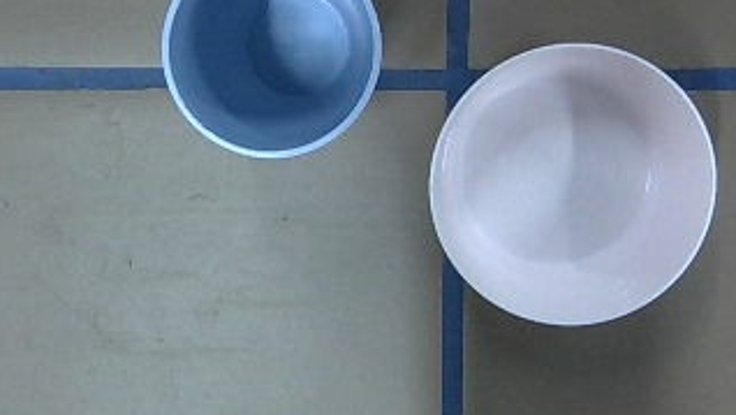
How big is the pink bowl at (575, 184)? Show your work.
Real span: about 11.9 cm
Opposite edges: (429, 185), (716, 185)
Span in pixels = 716 - 429 = 287 px
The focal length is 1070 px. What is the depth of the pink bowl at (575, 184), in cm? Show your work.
Distance = focal length * real span / span in pixels = 1070 * 11.9 / 287 = 44.4 cm
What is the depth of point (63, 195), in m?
0.497
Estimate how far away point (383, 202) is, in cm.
49.4
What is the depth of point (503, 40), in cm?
48.4
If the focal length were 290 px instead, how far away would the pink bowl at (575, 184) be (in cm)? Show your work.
Distance = focal length * real span / span in pixels = 290 * 11.9 / 287 = 12.0 cm
